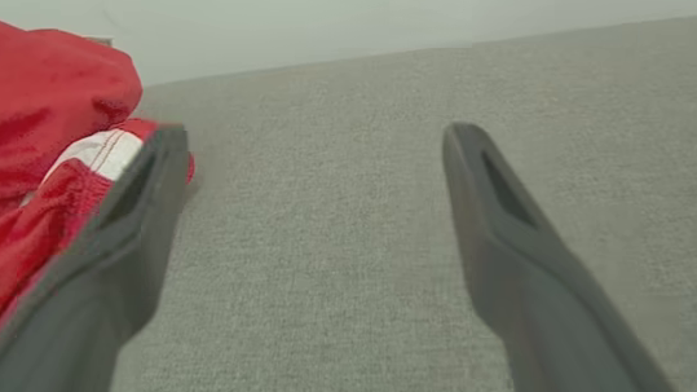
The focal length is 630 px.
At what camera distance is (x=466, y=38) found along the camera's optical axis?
654mm

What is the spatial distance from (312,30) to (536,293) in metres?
0.610

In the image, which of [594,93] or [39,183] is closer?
[39,183]

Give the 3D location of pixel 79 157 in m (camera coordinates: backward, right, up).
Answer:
(-0.306, -0.135, 0.019)

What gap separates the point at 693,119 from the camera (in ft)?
1.107

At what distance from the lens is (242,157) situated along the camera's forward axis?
0.384m

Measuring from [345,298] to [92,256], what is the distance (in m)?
0.204

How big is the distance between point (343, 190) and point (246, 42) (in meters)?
0.387

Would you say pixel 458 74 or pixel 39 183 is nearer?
pixel 39 183

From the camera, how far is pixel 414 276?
28.2cm

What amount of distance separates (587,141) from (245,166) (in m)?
0.190

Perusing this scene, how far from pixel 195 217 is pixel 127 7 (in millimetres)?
411

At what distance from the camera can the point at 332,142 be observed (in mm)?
377

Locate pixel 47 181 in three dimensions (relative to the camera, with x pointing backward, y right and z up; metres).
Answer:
(-0.297, -0.146, 0.007)

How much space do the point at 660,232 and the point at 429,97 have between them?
169mm

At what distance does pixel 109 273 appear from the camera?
0.081 m

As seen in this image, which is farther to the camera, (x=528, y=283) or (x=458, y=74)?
(x=458, y=74)

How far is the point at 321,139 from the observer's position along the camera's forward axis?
38.2 centimetres

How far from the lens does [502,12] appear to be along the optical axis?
63.7 centimetres

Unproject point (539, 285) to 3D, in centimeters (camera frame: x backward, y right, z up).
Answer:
(-8.2, 2.4, -1.1)

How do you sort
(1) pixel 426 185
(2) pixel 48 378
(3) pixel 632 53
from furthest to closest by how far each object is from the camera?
1. (3) pixel 632 53
2. (1) pixel 426 185
3. (2) pixel 48 378

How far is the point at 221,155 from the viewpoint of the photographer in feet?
1.276

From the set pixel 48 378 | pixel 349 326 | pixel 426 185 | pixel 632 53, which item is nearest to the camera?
pixel 48 378
